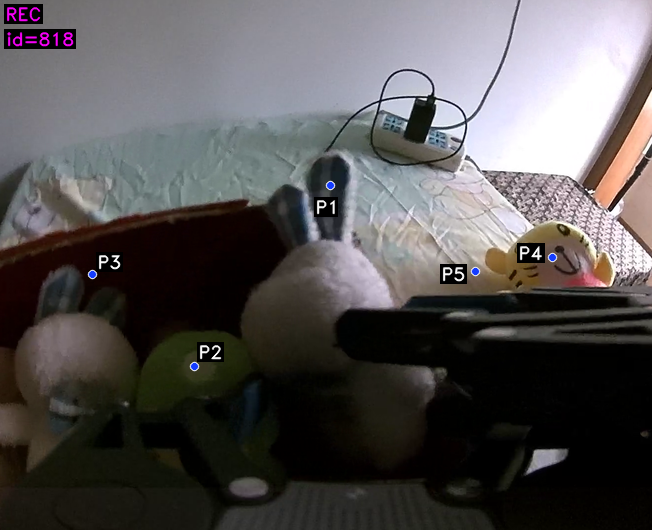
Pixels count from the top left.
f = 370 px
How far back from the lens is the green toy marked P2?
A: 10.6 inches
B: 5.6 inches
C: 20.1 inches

B

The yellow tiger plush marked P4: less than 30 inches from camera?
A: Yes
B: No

A

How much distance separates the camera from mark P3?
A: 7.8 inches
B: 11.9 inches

A

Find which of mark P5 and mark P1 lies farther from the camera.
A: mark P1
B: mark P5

B

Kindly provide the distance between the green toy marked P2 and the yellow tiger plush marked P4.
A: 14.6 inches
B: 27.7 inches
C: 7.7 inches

A

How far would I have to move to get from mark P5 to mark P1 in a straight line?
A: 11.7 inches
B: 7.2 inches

A

